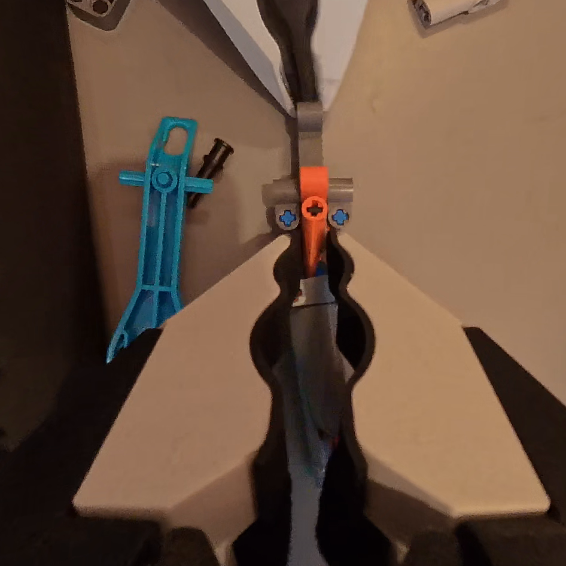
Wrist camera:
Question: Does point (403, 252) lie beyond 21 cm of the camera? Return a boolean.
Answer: false

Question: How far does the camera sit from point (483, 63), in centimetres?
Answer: That's 17.2 cm.

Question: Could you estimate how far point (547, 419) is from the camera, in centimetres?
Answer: It's 7.3 cm away.

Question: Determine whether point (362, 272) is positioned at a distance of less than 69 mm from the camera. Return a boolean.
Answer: false

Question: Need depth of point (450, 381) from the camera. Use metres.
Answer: The camera is 0.081 m from point (450, 381).

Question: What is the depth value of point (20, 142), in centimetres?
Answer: About 14.3 cm from the camera.

